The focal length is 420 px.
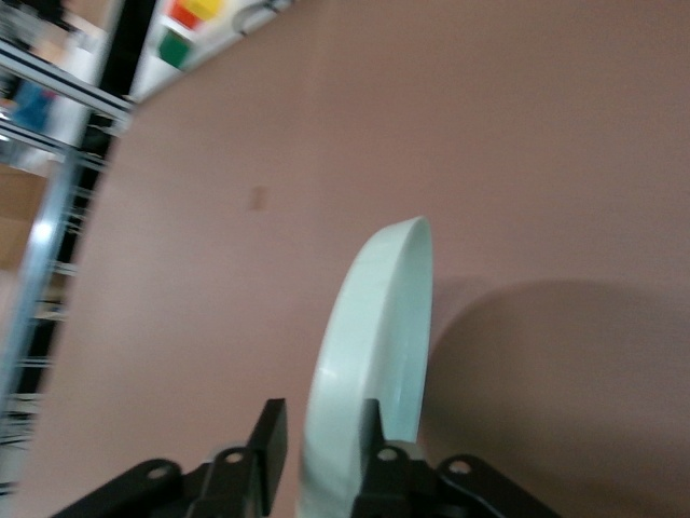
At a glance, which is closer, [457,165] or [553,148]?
[553,148]

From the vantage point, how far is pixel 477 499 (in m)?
0.096

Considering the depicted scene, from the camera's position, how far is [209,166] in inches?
24.53

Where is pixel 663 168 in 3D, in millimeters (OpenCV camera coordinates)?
(168, -51, 221)

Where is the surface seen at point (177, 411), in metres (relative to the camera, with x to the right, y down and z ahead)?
(-0.216, 0.187, 0.525)

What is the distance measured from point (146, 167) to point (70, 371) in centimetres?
46.2

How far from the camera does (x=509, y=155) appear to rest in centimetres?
28.6

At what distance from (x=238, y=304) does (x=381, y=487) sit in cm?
40.6

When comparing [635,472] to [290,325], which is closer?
[635,472]

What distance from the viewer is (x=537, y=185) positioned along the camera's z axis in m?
0.267

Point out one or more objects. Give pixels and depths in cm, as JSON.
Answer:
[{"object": "plate", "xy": [378, 336], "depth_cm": 15.5}]

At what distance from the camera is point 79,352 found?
870 mm

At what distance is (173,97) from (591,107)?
0.785m

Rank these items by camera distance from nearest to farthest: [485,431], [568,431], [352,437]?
[352,437], [568,431], [485,431]

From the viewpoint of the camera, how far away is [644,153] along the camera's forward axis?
229mm

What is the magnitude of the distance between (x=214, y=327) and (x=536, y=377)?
1.257ft

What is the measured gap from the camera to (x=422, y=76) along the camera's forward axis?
361 millimetres

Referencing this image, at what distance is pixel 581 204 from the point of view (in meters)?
0.245
